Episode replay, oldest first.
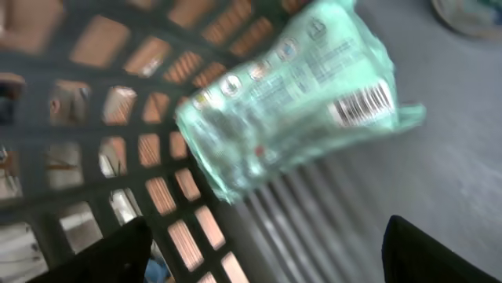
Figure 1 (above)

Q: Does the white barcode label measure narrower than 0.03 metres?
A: Yes
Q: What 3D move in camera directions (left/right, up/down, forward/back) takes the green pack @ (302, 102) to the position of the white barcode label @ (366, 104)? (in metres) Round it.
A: Right: 0.03 metres, down: 0.00 metres, back: 0.01 metres
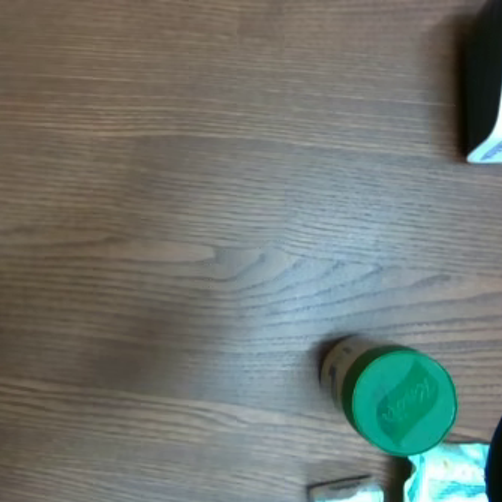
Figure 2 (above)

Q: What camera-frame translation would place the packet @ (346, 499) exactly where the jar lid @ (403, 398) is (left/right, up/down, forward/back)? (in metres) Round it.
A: Right: 0.02 metres, up: 0.09 metres, back: 0.06 metres
